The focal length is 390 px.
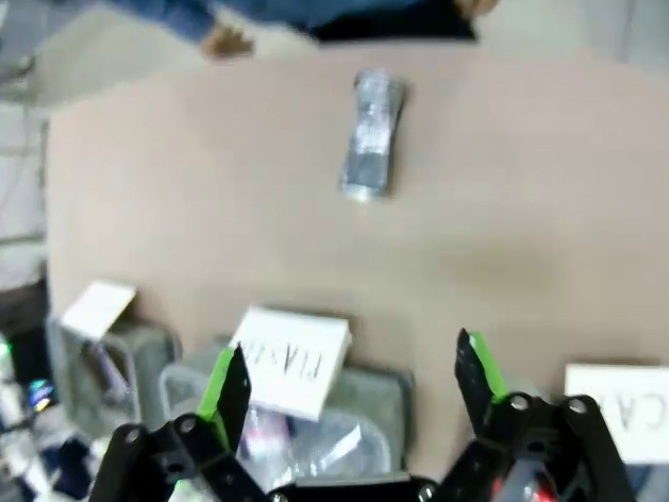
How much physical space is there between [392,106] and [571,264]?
22.6 cm

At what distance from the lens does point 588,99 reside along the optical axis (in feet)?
0.97

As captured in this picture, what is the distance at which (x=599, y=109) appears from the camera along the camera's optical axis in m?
0.29

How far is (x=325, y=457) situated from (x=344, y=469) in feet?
0.09

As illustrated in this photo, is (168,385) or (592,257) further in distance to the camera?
(168,385)

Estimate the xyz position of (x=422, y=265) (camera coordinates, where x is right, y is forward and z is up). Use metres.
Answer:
(0.089, 0.384, -0.014)

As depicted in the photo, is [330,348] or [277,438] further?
[277,438]

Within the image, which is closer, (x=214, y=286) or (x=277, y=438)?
(x=277, y=438)

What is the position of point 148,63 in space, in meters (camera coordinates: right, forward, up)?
(-0.899, 1.582, 0.912)

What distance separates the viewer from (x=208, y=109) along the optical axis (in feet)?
1.52

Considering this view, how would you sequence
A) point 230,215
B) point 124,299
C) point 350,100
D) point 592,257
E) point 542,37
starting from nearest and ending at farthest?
point 592,257 → point 350,100 → point 230,215 → point 124,299 → point 542,37

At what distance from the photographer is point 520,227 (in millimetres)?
341

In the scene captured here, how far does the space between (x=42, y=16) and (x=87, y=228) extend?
3.17 m

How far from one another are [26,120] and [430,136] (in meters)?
2.86

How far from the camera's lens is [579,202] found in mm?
315

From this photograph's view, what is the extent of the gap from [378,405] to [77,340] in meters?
0.59

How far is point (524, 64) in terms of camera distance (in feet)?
1.03

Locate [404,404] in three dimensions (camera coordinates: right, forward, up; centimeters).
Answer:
(7.5, 39.0, -16.4)

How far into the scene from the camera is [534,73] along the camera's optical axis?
0.31 metres

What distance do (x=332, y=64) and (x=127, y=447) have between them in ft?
1.33

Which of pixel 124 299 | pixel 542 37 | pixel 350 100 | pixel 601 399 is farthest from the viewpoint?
pixel 542 37

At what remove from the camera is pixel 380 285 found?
405 millimetres

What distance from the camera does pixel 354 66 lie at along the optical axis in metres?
0.38
